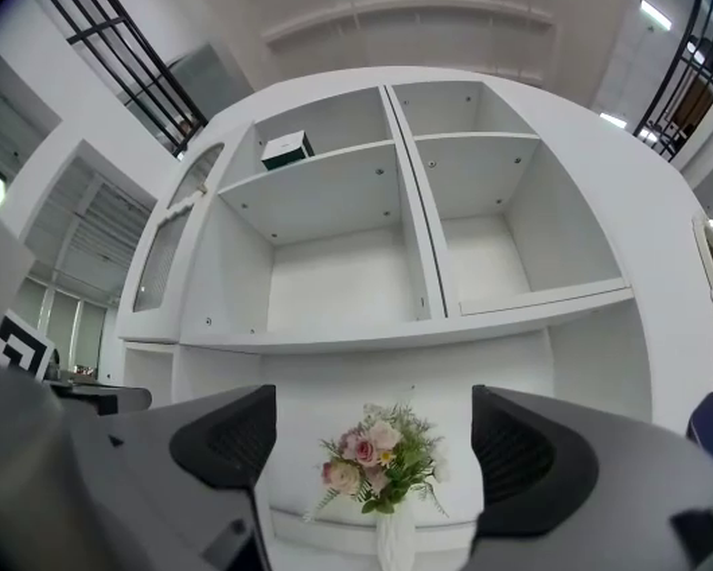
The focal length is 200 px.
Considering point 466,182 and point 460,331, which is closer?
point 460,331

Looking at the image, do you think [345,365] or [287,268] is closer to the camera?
[345,365]

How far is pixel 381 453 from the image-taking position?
0.712 ft

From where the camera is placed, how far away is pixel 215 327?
35.2 centimetres

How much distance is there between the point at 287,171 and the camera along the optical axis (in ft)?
1.162

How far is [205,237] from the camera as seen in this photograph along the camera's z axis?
1.147 feet

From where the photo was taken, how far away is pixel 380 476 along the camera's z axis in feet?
0.726

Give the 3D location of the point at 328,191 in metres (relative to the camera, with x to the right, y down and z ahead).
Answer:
(-0.060, -0.199, 0.411)

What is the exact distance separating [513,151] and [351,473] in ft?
1.997

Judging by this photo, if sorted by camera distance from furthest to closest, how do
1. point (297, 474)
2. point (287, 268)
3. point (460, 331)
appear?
point (287, 268) > point (297, 474) > point (460, 331)

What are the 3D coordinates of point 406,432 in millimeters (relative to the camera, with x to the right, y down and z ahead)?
(75, 226, 264)

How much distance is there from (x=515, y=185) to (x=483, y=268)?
211mm

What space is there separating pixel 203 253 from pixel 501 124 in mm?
723

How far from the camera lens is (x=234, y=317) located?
0.407 m

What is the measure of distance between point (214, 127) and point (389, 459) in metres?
2.448

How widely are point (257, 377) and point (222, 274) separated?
255 millimetres

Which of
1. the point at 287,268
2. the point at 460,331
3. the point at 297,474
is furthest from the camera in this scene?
the point at 287,268

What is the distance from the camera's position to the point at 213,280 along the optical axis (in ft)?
1.189

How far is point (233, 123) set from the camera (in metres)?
1.231

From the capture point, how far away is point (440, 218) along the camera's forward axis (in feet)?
1.609

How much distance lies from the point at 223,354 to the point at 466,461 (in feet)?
1.769

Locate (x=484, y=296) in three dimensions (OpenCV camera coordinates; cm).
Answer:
(28.9, 2.5, 40.9)

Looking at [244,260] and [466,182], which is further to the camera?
[244,260]
